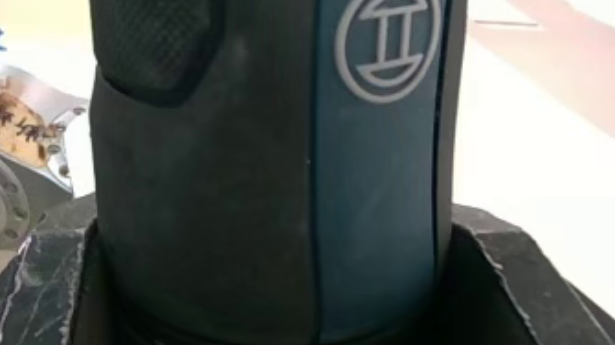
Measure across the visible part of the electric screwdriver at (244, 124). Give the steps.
True size ≈ 3.4 cm
Edge pixels: (92, 124), (454, 124)
Size in the image = 454 - 92 = 362 px
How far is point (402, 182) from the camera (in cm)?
6.6
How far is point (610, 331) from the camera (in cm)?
6.3
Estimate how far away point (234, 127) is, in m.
0.061
